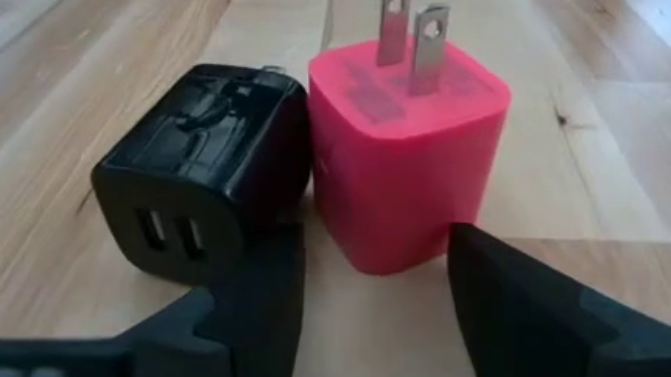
<question>Should a planner that only sees the left half of the picture be able to grasp the black charger block at [203, 173]?
[a] yes [b] no</question>
<answer>a</answer>
<question>Suppose the small pink plug cube at [407, 162] is dragged straight away from the black charger block at [203, 173]. Which way does it move in the camera's view, right or left?
[a] right [b] left</question>
<answer>a</answer>
